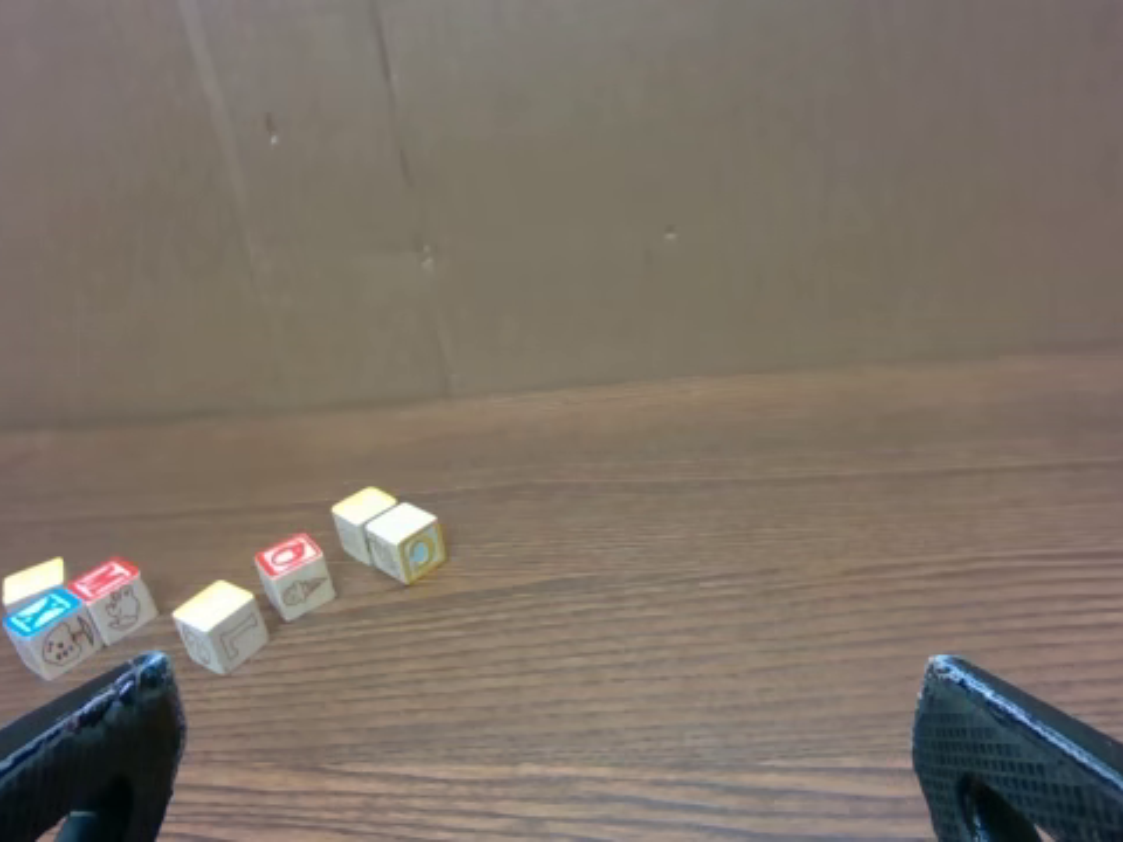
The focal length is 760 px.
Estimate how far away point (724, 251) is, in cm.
57.9
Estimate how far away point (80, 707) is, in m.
0.08
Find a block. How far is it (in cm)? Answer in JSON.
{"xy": [218, 620], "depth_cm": 36.8}
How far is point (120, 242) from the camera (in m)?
0.63
